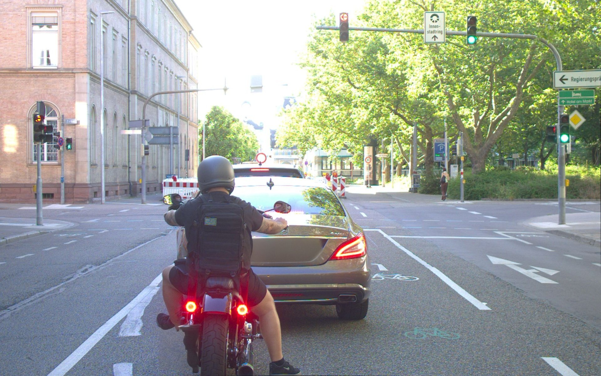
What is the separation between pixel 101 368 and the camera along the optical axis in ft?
27.4

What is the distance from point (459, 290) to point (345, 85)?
6383 cm

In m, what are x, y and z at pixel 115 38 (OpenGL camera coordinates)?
(-9.16, 7.25, -53.83)

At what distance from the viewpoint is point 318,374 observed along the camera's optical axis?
8038mm

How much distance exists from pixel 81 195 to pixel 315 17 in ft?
103

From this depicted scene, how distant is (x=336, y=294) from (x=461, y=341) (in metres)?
1.19

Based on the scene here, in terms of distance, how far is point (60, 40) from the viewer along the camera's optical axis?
159 feet

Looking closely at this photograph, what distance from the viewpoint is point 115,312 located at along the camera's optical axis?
1170cm

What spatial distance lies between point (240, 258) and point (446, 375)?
198cm

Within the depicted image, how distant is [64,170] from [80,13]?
23.2ft

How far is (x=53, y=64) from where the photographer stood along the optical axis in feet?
160

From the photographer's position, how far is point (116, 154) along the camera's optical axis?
53852mm

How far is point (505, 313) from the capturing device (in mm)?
11582

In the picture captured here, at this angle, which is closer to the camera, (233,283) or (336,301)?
(233,283)

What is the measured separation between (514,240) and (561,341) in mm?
14385

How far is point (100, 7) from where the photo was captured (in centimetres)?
4935

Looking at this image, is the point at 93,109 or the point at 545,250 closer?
the point at 545,250

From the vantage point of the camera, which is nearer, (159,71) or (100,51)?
(100,51)

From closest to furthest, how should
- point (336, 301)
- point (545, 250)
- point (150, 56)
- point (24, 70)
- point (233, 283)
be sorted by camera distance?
point (233, 283) < point (336, 301) < point (545, 250) < point (24, 70) < point (150, 56)

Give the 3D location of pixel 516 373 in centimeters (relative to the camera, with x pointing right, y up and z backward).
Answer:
(165, -143, -812)

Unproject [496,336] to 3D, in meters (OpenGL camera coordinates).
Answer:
(1.83, -1.40, -9.92)

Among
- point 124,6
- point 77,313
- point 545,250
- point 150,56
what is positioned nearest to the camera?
point 77,313

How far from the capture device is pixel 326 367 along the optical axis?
8263mm
